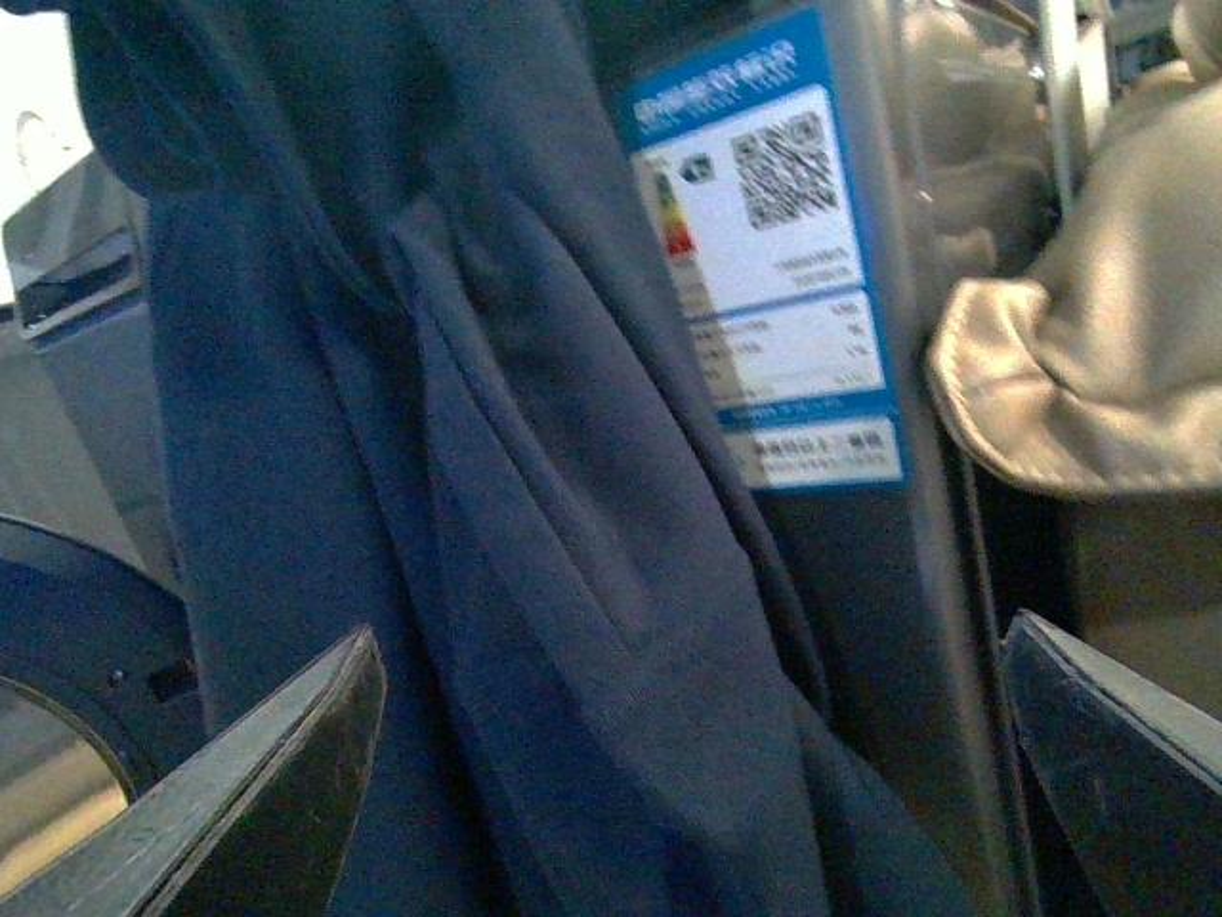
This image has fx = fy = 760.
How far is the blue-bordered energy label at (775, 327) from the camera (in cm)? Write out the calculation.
Physical span ~ 13.3 cm
Edges: (714, 45), (811, 488)
Apparent span = sqrt((811 - 714)**2 + (488 - 45)**2) = 453 px
Depth = focal length * physical span / apparent span = 760 * 13.3 / 453 = 22.3 cm
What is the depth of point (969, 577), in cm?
24.3
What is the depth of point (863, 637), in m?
0.260
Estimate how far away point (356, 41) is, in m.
0.180
